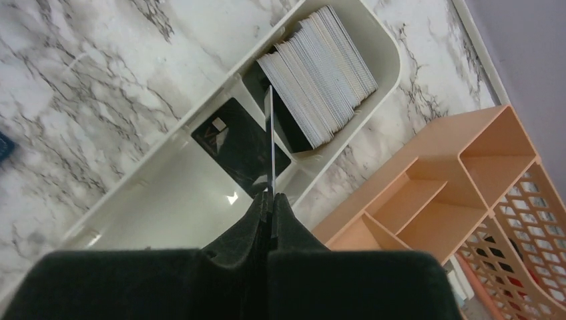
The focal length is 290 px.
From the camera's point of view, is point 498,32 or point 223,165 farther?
point 498,32

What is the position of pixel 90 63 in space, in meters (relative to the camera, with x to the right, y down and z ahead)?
(-0.162, -0.083, 0.239)

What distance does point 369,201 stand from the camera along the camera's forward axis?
274 millimetres

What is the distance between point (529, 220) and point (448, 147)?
18.1 centimetres

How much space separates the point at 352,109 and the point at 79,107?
0.228 meters

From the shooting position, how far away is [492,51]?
0.381 m

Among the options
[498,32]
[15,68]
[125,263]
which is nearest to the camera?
[125,263]

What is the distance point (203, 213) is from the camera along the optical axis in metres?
0.264

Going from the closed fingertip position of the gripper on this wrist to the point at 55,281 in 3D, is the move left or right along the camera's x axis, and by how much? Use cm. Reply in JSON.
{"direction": "left", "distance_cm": 2.0}

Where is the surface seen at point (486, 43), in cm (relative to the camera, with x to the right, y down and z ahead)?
(26.8, -15.7, 37.9)

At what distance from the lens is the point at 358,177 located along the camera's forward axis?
31.7 cm

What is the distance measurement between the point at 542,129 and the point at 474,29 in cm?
16.5

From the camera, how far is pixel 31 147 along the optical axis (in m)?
0.226

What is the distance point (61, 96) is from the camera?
233 mm

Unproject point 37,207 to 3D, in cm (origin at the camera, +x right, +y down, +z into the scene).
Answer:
(-19.7, 3.6, 22.7)

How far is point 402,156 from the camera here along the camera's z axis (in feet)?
1.026

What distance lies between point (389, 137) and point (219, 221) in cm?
20.7

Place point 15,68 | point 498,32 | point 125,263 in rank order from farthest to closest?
point 498,32 > point 15,68 > point 125,263

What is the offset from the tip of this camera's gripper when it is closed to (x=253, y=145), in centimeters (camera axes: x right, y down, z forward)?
(-2.4, -3.4, 12.8)

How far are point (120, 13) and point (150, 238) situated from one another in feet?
0.645

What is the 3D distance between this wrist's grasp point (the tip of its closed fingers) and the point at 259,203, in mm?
27

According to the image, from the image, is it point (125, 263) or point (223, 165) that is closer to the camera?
point (125, 263)

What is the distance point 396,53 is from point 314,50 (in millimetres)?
69

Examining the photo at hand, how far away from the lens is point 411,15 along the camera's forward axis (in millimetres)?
342

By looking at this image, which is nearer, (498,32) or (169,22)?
(169,22)

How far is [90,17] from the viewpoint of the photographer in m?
0.240

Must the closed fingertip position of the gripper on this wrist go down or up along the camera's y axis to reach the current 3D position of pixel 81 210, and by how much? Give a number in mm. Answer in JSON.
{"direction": "down", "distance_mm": 21}
